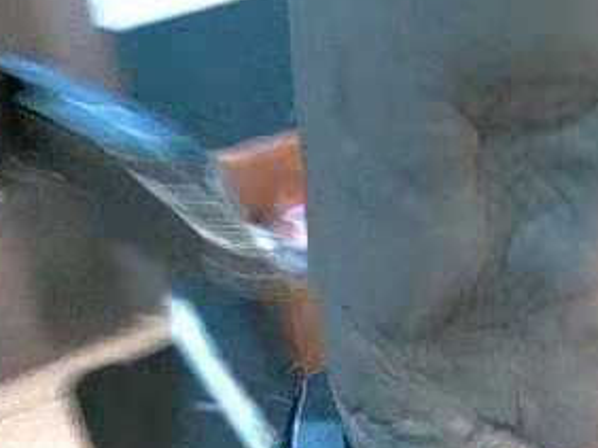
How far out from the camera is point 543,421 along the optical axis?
6.3 centimetres

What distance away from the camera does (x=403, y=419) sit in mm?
67

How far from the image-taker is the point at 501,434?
6.4 centimetres

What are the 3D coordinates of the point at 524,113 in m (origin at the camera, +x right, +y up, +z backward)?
(0.015, 0.007, -0.057)

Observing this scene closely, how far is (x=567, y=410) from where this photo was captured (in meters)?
0.063

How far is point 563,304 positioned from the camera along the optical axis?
0.058m

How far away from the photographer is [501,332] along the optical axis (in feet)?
0.196

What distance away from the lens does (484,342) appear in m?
0.061

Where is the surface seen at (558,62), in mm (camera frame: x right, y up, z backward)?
(17, 11, -57)

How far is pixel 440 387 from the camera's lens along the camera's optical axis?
6.4 cm

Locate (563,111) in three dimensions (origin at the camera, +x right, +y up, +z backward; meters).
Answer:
(0.018, 0.008, -0.057)

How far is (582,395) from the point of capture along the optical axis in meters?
0.063
